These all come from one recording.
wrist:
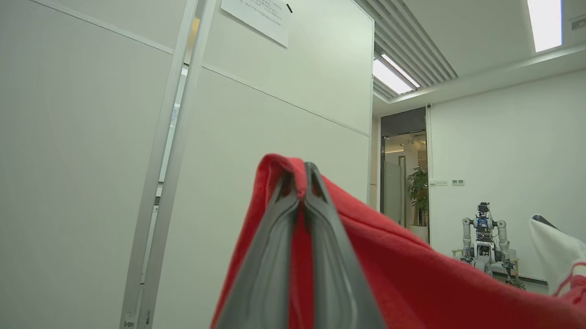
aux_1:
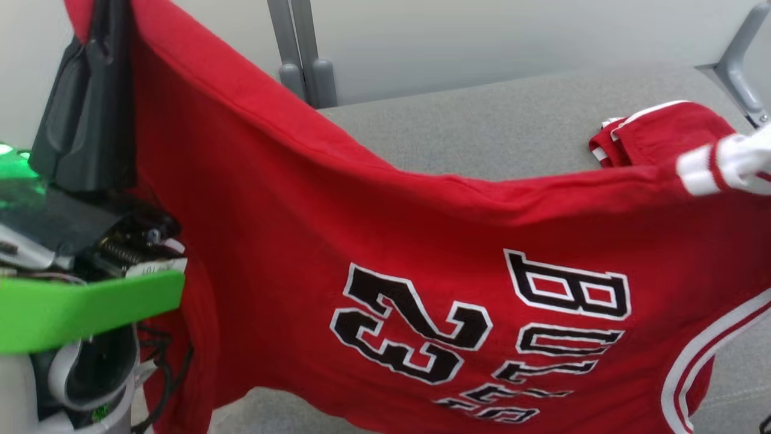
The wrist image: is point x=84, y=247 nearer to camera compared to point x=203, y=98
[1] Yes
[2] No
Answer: [1]
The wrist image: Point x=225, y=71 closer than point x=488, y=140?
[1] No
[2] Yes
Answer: [2]
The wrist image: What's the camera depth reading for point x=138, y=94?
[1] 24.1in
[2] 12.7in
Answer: [1]
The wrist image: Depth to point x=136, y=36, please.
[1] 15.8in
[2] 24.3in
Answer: [2]
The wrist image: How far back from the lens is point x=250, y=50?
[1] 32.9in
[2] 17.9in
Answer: [1]
